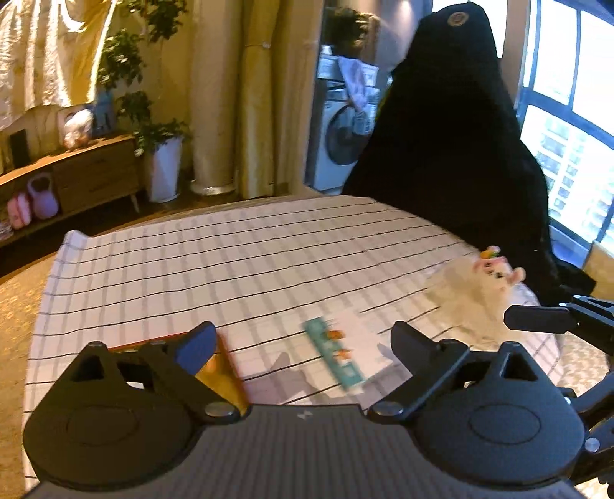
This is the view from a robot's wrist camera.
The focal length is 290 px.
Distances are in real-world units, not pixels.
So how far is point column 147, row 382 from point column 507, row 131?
95.1 centimeters.
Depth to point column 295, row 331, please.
39.3 centimeters.
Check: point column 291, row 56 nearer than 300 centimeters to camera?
Yes.
